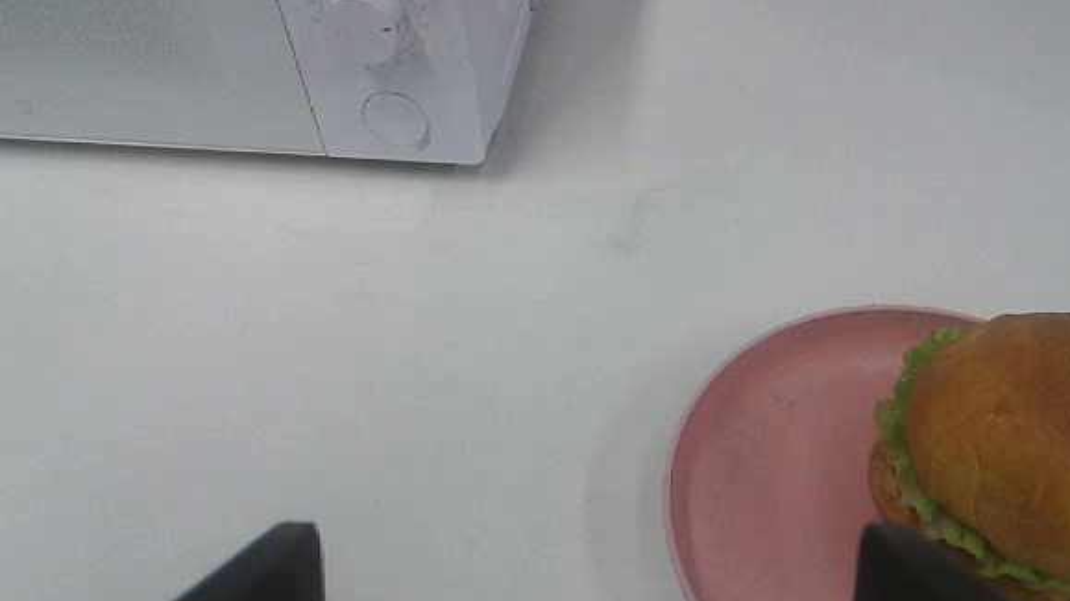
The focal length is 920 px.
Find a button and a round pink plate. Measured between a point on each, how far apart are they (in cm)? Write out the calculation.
Button: at (396, 117), depth ≈ 50.5 cm
Round pink plate: at (777, 492), depth ≈ 39.5 cm
Gap across the image ≈ 26.4 cm
Depth gap = 50.5 − 39.5 = 11.0 cm
Straight-line distance = √(gap across the image² + depth gap²) = √(26.4² + 11.0²) = 28.6 cm
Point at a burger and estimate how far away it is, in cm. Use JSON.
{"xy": [1039, 446], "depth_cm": 30.9}
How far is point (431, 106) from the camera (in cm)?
49.7
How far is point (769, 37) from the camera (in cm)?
62.3
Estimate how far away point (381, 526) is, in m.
0.399
